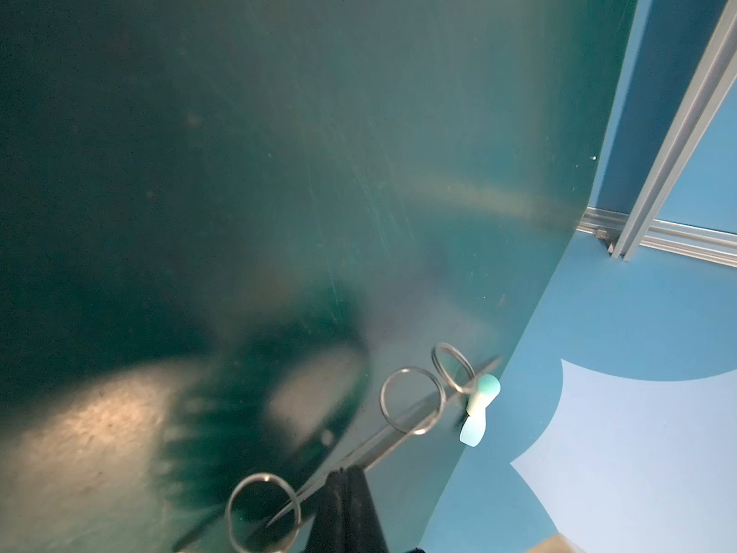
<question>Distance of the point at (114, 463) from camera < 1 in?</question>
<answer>Nope</answer>
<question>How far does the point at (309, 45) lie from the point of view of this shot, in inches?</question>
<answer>About 3.3 in</answer>
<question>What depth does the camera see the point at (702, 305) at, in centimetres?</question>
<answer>About 55.3 cm</answer>
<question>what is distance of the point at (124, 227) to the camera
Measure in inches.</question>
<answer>About 2.4 in</answer>
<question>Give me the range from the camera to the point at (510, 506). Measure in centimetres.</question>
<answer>About 55.8 cm</answer>
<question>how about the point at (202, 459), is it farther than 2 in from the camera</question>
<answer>Yep</answer>
